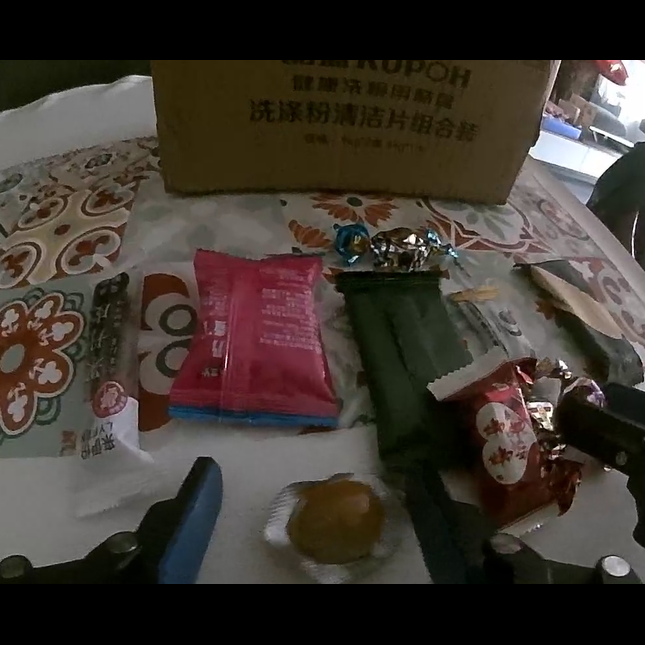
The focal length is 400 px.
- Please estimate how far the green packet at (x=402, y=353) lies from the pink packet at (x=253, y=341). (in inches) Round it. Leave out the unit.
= 2
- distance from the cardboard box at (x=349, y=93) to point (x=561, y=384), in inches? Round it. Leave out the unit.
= 7
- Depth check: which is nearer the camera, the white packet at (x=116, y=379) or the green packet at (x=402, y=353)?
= white packet
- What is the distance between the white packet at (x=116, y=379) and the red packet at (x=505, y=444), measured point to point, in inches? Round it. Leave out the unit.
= 5
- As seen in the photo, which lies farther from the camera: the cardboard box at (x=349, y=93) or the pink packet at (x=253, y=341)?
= cardboard box
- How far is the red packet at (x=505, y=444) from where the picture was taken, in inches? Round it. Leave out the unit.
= 4
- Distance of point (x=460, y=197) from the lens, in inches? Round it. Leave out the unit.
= 10
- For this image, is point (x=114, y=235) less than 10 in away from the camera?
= yes
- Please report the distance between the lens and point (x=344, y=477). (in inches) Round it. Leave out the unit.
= 5
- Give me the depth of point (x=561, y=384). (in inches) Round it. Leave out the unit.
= 6
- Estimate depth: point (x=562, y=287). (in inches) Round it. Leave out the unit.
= 8
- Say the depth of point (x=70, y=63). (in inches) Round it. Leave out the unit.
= 18
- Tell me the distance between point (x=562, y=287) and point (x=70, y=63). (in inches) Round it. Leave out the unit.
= 29
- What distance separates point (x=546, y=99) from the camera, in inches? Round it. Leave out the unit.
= 8
